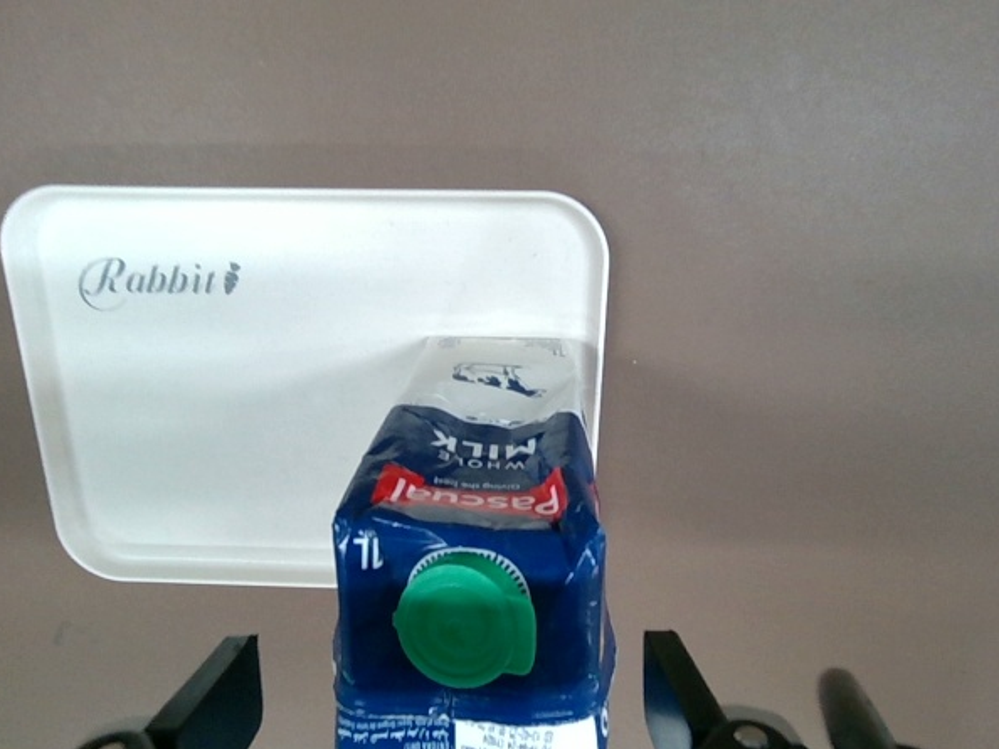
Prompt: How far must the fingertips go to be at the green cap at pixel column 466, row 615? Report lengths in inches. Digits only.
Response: 0.5

